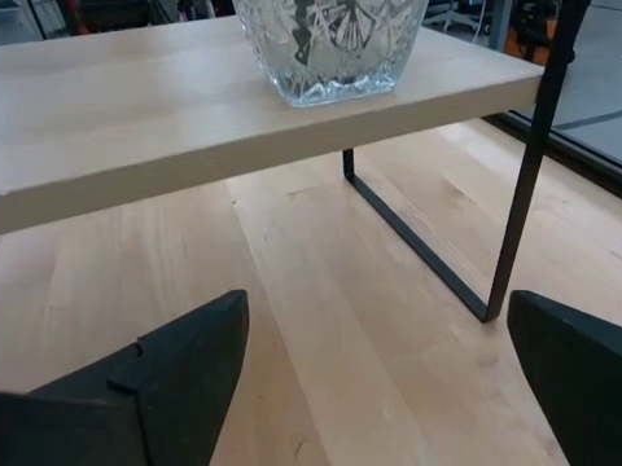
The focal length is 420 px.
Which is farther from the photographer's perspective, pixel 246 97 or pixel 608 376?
pixel 246 97

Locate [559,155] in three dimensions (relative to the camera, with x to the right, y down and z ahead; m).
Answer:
(0.240, -0.074, 0.391)

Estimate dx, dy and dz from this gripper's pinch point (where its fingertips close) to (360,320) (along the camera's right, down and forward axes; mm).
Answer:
(14, 35, 152)

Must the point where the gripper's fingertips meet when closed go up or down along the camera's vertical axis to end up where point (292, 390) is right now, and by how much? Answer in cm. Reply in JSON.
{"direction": "down", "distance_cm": 6.5}

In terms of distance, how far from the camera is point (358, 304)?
27.1cm

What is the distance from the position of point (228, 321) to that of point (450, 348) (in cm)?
18.0

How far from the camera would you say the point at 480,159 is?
40.9 centimetres

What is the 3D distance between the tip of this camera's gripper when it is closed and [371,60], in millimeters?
83

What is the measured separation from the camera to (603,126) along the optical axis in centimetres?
228.2

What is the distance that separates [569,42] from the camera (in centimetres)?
15.2

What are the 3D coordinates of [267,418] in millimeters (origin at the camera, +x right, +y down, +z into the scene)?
(-22, 94, 213)

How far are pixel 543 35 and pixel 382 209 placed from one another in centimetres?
308.6

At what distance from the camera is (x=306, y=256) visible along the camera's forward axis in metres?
0.31

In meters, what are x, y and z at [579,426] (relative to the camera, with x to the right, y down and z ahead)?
(0.052, 0.037, 0.077)

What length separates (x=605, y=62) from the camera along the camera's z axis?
308.1cm

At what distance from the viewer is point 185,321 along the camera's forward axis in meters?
0.09

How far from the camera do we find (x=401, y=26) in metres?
0.14

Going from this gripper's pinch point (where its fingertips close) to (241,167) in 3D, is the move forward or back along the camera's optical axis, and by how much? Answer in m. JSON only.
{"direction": "forward", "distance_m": 0.027}

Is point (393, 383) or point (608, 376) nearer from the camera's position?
point (608, 376)

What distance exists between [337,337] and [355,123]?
14.8 centimetres

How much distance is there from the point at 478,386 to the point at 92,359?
220 mm

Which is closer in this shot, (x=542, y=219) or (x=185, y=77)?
(x=185, y=77)

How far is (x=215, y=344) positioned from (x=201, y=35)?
223 millimetres

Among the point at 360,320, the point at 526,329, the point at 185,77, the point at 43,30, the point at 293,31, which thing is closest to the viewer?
the point at 526,329

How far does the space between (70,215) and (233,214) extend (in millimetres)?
243

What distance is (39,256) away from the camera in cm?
34.0

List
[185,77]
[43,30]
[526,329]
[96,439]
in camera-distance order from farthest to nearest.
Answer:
[43,30] > [185,77] > [526,329] > [96,439]
